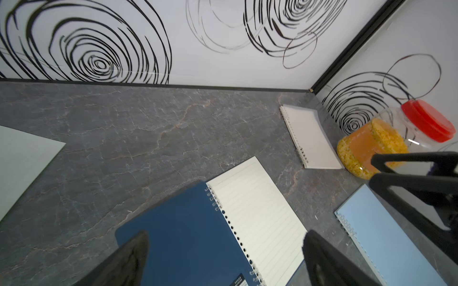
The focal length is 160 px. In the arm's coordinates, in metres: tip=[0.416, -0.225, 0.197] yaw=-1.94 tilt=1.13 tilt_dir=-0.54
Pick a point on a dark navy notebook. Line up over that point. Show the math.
Dark navy notebook: at (196, 255)
Going straight down, the gripper lands at: (183, 254)
Error right in the picture ≈ 0.018 m
Error up in the picture ≈ 0.000 m
Picture right, in the arm's axes = (cos(yaw), sin(yaw)) = (cos(-1.94), sin(-1.94)) = (-0.361, -0.933)
Picture up, in the arm's axes = (-sin(yaw), cos(yaw)) = (0.933, -0.361)
Move = error right × picture right + error up × picture up = 0.018 × (-0.361, -0.933) + 0.000 × (0.933, -0.361) = (-0.006, -0.017) m
Goal = tip + move = (0.416, -0.225) + (-0.006, -0.017) = (0.410, -0.242) m
Length of the move = √((-0.006)² + (-0.017)²) = 0.018 m
Lined up before the move (within 0.02 m)? 0.018 < 0.02, so yes
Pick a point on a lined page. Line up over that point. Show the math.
Lined page: at (269, 230)
Going straight down, the gripper lands at: (183, 254)
Error right in the picture ≈ 0.155 m
Error up in the picture ≈ 0.040 m
Picture right, in the arm's axes = (cos(yaw), sin(yaw)) = (cos(-1.94), sin(-1.94)) = (-0.361, -0.933)
Picture up, in the arm's axes = (-sin(yaw), cos(yaw)) = (0.933, -0.361)
Move = error right × picture right + error up × picture up = 0.155 × (-0.361, -0.933) + 0.040 × (0.933, -0.361) = (-0.019, -0.159) m
Goal = tip + move = (0.416, -0.225) + (-0.019, -0.159) = (0.397, -0.384) m
Length of the move = √((-0.019)² + (-0.159)²) = 0.160 m
Lined up before the move (within 0.02 m)? 0.160 ≥ 0.02, so no
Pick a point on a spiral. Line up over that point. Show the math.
Spiral: at (102, 41)
Going straight down, the gripper lands at: (183, 254)
Error right in the picture ≈ -0.224 m
Error up in the picture ≈ 0.334 m
Picture right, in the arm's axes = (cos(yaw), sin(yaw)) = (cos(-1.94), sin(-1.94)) = (-0.361, -0.933)
Picture up, in the arm's axes = (-sin(yaw), cos(yaw)) = (0.933, -0.361)
Move = error right × picture right + error up × picture up = -0.224 × (-0.361, -0.933) + 0.334 × (0.933, -0.361) = (0.392, 0.088) m
Goal = tip + move = (0.416, -0.225) + (0.392, 0.088) = (0.808, -0.137) m
Length of the move = √(0.392² + 0.088²) = 0.402 m
Lined up before the move (within 0.02 m)? 0.402 ≥ 0.02, so no
